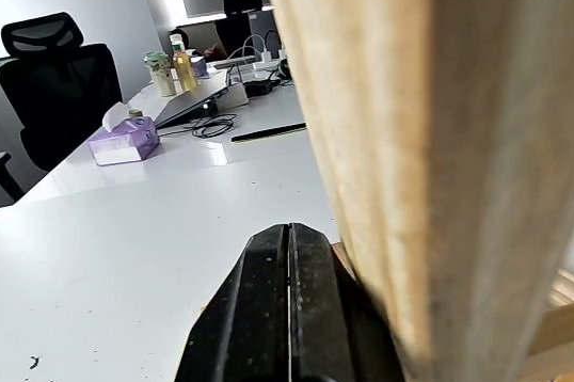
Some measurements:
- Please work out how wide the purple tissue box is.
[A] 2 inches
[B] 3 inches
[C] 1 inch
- B
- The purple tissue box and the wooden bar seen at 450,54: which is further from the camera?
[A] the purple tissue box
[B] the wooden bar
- A
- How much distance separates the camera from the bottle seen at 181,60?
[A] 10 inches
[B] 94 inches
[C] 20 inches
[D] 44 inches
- D
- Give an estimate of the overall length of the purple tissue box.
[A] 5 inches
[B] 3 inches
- A
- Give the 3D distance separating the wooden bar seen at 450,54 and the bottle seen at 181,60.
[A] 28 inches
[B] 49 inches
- B
